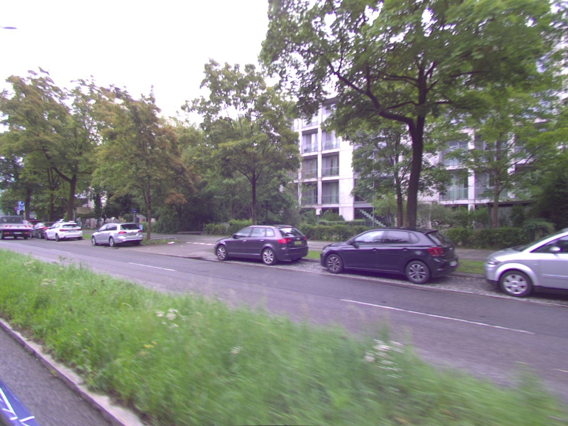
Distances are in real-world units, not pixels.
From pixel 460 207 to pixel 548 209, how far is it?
1116cm

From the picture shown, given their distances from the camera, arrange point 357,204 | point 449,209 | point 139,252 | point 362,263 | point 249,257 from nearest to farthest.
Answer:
1. point 362,263
2. point 249,257
3. point 139,252
4. point 449,209
5. point 357,204

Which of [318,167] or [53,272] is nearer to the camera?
[53,272]

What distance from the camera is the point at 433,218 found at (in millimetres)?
26516

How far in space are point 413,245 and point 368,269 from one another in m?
1.44

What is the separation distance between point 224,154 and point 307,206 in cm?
2728

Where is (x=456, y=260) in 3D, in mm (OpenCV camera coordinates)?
(4570, 1231, 9443)

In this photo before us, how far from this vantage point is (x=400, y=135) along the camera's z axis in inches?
830

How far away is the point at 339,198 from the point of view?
39.7m

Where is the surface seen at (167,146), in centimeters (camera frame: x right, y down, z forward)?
(-778, -434, 2359)

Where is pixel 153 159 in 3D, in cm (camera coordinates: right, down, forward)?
(-839, -332, 2269)

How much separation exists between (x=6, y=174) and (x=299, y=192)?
3594 cm

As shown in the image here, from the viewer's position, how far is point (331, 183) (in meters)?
41.5

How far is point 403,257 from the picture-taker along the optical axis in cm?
949

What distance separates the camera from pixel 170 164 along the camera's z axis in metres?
23.6

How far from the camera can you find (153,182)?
22063mm

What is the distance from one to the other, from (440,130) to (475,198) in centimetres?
1627

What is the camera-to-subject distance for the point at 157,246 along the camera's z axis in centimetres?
2178

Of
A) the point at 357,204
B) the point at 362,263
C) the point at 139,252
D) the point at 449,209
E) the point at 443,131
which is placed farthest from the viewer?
the point at 357,204

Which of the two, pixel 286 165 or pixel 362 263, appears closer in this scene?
pixel 362 263

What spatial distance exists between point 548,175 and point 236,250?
55.7 ft

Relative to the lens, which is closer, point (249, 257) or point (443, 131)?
point (249, 257)

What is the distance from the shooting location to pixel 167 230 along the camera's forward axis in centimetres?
3525
